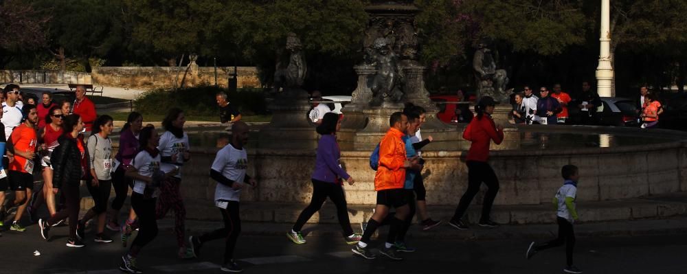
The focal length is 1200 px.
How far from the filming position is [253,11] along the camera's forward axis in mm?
45250

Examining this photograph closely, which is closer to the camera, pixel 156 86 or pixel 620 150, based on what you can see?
pixel 620 150

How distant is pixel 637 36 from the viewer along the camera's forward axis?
4469 centimetres

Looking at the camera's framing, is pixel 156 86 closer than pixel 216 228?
No

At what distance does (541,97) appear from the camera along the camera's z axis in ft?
78.9

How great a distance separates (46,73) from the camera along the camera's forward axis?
75562 mm

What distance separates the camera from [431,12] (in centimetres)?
4722

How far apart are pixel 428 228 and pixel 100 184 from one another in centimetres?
368

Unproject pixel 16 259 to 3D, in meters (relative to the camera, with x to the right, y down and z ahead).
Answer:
(-3.25, 1.22, 11.92)

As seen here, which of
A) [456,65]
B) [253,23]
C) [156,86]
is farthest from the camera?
[156,86]

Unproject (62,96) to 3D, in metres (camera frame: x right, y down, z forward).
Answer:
(-9.35, -1.35, 39.78)

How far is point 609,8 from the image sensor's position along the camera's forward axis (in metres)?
44.2

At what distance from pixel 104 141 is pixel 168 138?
1.48 meters

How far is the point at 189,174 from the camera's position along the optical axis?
15.4 metres

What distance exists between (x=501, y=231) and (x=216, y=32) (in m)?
33.9

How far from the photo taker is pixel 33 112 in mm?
14586

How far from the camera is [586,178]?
14.8 m

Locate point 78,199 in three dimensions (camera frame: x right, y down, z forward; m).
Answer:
(-2.87, 0.68, 12.98)

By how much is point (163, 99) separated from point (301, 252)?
36481 millimetres

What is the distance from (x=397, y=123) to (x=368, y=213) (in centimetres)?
246

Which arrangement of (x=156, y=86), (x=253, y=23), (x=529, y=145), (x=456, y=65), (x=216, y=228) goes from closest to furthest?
(x=216, y=228) < (x=529, y=145) < (x=253, y=23) < (x=456, y=65) < (x=156, y=86)

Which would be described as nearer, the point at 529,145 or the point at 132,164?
the point at 132,164

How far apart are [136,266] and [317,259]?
5.94ft
